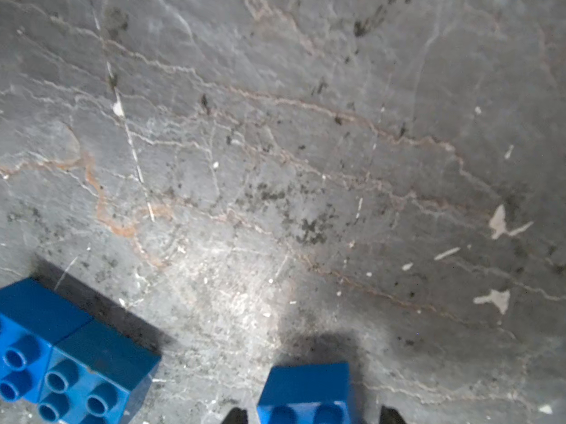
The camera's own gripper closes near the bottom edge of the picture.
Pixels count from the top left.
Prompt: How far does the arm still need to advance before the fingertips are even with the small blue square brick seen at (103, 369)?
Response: 0.7in

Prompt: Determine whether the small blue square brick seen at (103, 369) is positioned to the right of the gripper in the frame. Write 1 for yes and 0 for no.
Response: 0

